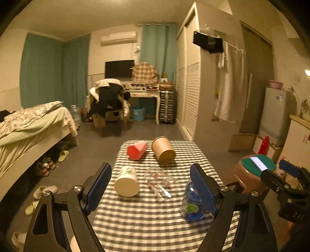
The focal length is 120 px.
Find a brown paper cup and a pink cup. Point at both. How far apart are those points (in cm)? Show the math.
Brown paper cup: at (163, 150), depth: about 43.8 cm
Pink cup: at (136, 149), depth: about 46.4 cm
Offset across the image: about 10.4 cm
Depth offset = 46.4 - 43.8 = 2.6 cm
Straight-line distance = sqrt(offset across the image^2 + depth offset^2) = sqrt(10.4^2 + 2.6^2) = 10.7 cm
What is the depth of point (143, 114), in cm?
268.9
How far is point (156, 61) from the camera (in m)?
2.427
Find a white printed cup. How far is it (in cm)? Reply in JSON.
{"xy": [127, 181], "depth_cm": 29.2}
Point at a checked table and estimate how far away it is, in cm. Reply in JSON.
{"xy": [147, 225], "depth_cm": 22.2}
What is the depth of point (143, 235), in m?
0.193
